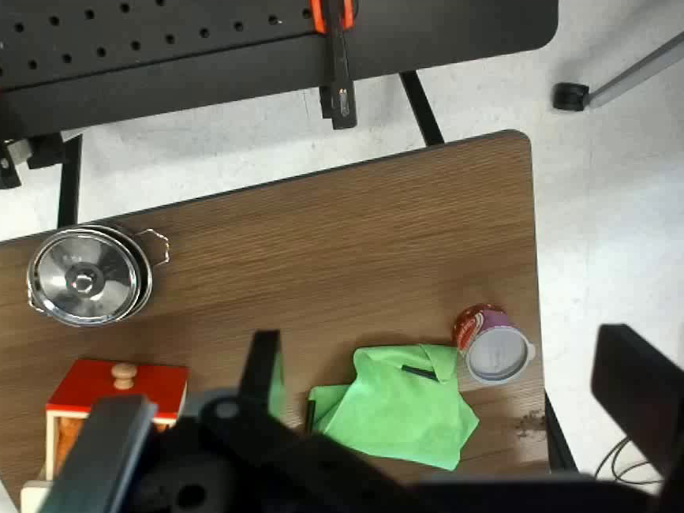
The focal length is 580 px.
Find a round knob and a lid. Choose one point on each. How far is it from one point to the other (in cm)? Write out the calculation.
Round knob: pixel (124, 369), depth ~ 54.6 cm
Lid: pixel (81, 269), depth ~ 51.7 cm
Gap in the image plane ~ 9.8 cm
Depth gap = 54.6 - 51.7 = 2.9 cm
Distance = sqrt(gap in the image plane**2 + depth gap**2) = sqrt(9.8**2 + 2.9**2) = 10.2 cm
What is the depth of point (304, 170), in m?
1.204
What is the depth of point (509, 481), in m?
0.097
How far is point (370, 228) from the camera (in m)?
0.564
